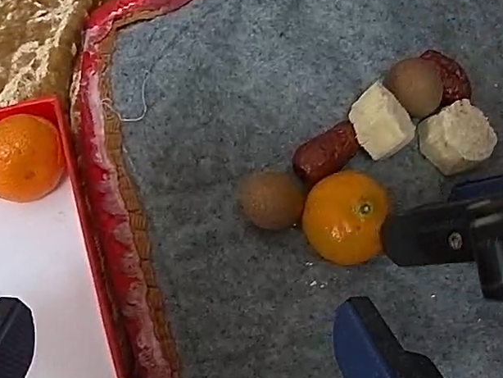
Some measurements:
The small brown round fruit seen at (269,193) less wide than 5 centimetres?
yes
